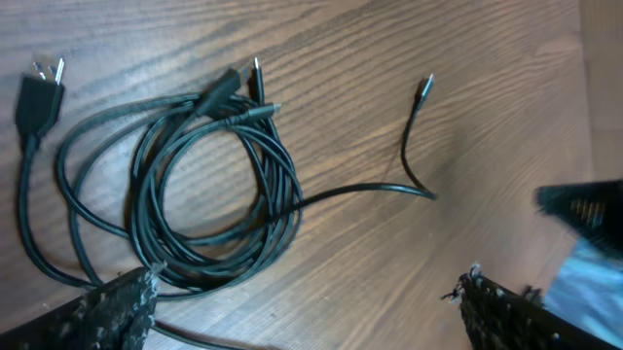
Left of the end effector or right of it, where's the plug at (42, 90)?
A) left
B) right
A
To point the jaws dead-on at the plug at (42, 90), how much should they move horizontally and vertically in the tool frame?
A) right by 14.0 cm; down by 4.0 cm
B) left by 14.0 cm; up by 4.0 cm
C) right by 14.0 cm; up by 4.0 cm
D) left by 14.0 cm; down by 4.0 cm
B
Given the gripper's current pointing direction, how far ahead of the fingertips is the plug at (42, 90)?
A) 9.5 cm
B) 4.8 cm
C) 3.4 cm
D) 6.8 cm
A
